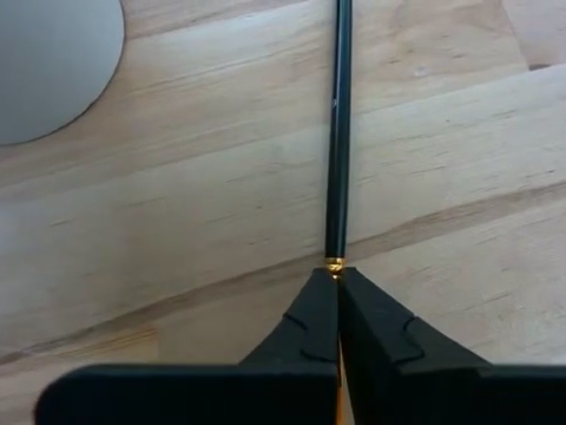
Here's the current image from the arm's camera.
the depth at the wooden desk @ (488, 177)?
12.3 centimetres
How far off is the white round cup @ (10, 59) from whoever took this picture?
13.2 centimetres
The thin dark paintbrush @ (337, 130) is how far from the camera?
12.5 centimetres
what depth is the point at (181, 236) at
12.3 centimetres
How far away from the viewer does the point at (58, 359) sit?
11.7 centimetres
What is the distance between the camera and the point at (316, 116)?
12.8 centimetres
What's the camera depth reading for the point at (451, 74)?
13.0 centimetres
In terms of distance from the camera, does the point at (349, 61) exceed the point at (393, 377)?
yes
